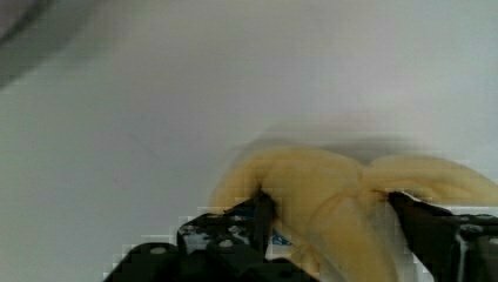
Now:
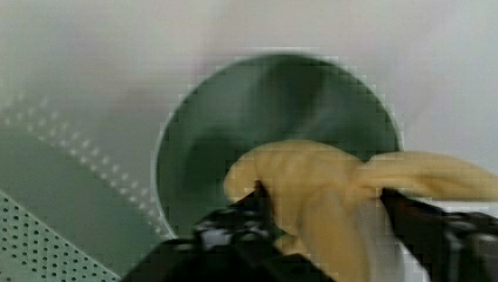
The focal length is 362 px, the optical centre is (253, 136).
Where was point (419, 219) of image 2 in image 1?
on the gripper
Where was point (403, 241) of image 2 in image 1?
on the gripper
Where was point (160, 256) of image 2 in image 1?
on the gripper
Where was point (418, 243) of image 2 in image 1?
on the gripper
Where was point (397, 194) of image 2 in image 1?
moved
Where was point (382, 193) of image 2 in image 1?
moved
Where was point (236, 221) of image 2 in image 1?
on the gripper
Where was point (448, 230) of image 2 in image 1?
on the gripper
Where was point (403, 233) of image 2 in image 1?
on the gripper
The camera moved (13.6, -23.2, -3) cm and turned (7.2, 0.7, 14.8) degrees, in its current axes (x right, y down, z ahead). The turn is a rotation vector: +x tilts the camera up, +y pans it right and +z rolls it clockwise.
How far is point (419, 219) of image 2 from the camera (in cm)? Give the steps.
In image 1: it moves with the camera, so can't triangulate
Depth ≈ 13.6 cm
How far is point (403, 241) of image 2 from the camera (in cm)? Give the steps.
In image 1: it moves with the camera, so can't triangulate
Depth ≈ 15.1 cm
